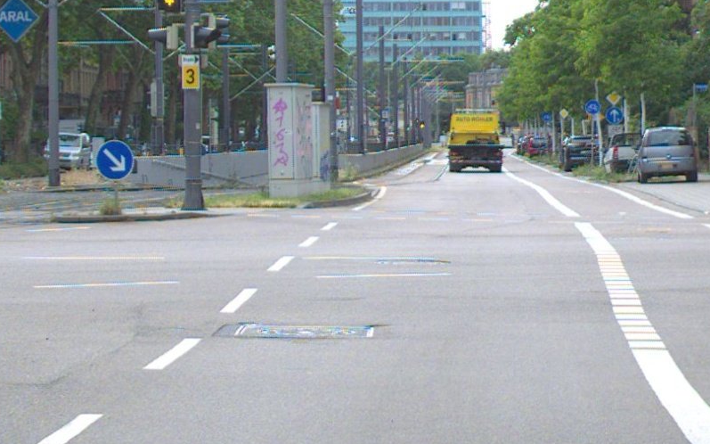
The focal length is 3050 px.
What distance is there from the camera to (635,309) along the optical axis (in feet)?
83.1

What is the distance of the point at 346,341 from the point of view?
861 inches

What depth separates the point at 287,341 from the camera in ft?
71.3

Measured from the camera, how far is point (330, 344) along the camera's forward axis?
21.6m

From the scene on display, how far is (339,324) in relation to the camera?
23548 millimetres

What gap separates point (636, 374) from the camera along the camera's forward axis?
63.5 feet

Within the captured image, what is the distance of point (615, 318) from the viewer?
24.4 m
